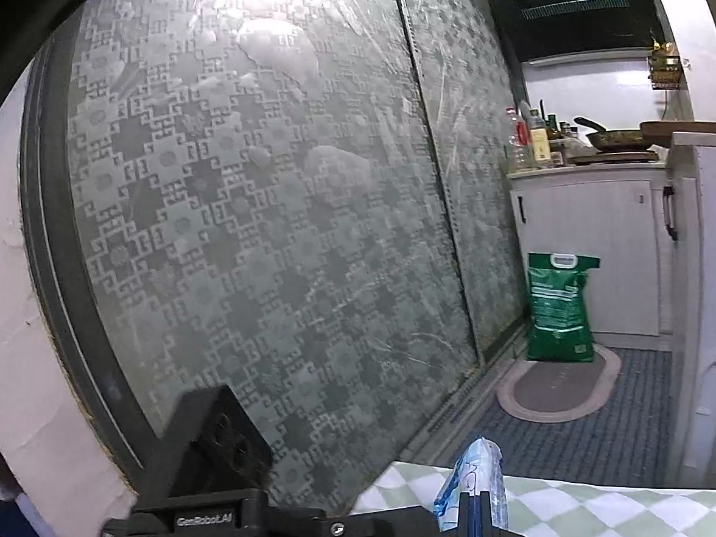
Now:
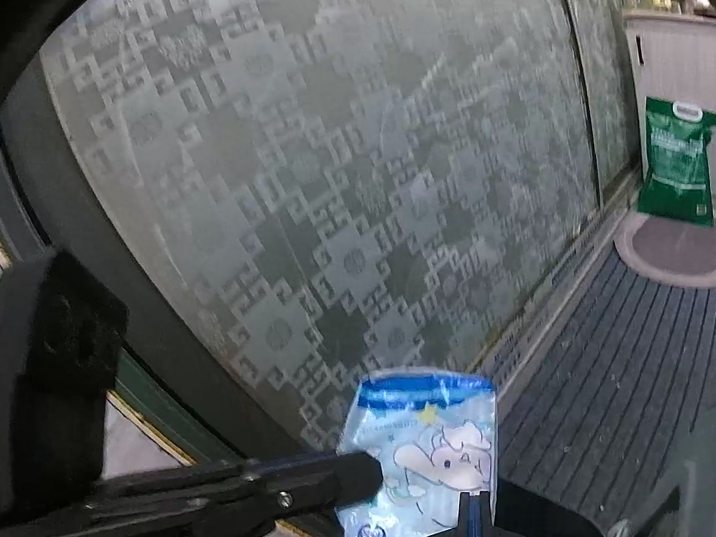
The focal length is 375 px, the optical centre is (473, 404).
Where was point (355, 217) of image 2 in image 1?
[262, 395]
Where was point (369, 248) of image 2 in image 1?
[271, 415]
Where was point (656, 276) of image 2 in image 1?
[528, 416]
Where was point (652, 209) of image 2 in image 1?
[538, 355]
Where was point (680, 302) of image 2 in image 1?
[546, 436]
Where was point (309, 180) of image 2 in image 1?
[234, 372]
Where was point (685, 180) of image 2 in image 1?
[563, 325]
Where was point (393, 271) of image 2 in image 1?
[287, 431]
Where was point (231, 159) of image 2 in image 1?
[190, 357]
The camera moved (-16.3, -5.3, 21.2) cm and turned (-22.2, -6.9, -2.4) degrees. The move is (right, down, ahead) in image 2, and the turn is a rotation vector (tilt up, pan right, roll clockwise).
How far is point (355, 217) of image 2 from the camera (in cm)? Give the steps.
In image 1: (262, 395)
Lens distortion: too large to triangulate
Depth by eye ≈ 33.7 cm
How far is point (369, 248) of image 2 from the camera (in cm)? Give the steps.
In image 1: (271, 415)
Lens distortion: too large to triangulate
Depth by eye ≈ 36.8 cm
